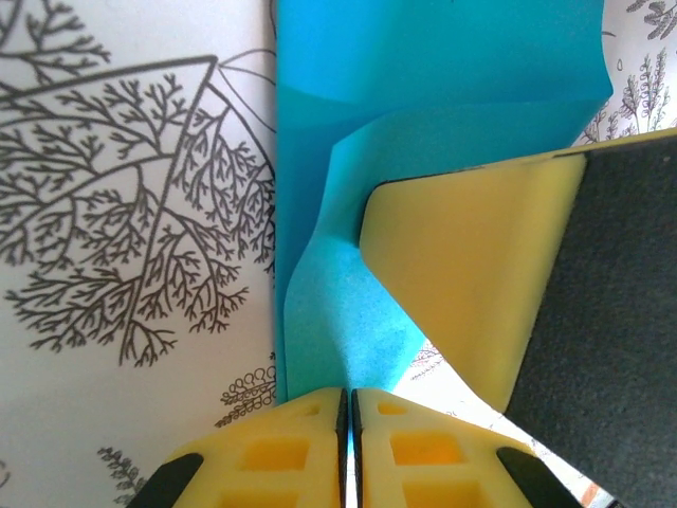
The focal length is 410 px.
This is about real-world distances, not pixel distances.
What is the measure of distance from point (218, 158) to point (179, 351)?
3.3 centimetres

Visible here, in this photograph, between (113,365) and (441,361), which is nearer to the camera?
(113,365)

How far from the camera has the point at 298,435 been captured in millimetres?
70

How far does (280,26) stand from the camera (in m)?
0.061

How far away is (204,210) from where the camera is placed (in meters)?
0.064

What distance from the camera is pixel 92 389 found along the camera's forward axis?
0.207 ft

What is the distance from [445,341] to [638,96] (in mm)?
129

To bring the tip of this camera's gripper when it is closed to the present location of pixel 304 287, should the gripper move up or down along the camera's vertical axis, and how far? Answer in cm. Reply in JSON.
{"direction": "up", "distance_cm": 2.8}

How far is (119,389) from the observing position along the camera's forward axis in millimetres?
66

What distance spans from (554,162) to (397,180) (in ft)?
0.105

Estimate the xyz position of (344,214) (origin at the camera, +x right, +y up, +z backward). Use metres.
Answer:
(0.000, 0.008, -0.079)

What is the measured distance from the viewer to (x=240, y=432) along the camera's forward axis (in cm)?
7.0

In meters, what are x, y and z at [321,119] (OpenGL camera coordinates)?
(-0.004, 0.023, -0.070)

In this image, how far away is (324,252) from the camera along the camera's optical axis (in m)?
0.079

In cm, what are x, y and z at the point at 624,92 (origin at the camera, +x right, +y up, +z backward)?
(9.0, 5.1, -12.9)

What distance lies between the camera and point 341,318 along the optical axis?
88mm

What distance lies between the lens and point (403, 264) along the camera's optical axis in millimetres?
71

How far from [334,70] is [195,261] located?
3.9 centimetres

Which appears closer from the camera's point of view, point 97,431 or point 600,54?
point 97,431

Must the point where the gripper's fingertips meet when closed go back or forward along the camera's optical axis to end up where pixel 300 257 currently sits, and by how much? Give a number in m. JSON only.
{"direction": "back", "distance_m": 0.017}

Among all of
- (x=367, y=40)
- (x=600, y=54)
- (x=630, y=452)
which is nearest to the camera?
(x=630, y=452)

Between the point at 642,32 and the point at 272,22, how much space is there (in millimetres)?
123

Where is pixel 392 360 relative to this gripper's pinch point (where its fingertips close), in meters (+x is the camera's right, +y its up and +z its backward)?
(0.011, 0.008, -0.009)

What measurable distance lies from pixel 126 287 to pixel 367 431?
4.5cm

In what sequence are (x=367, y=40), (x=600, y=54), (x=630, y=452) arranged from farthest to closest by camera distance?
(x=600, y=54)
(x=367, y=40)
(x=630, y=452)

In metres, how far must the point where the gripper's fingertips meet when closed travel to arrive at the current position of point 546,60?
0.096
